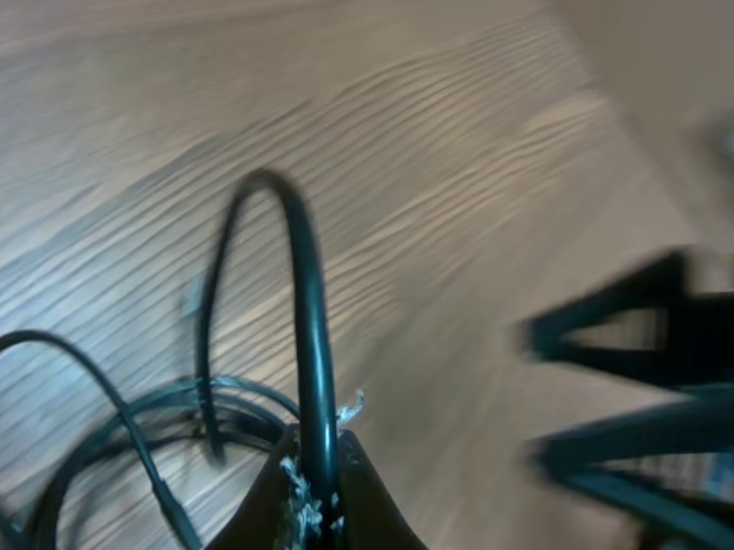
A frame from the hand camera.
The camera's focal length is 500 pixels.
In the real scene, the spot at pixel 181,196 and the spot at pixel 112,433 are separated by 0.154 meters, point to point.
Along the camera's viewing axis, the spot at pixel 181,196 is 0.323 meters out.
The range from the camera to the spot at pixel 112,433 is 0.258 meters.
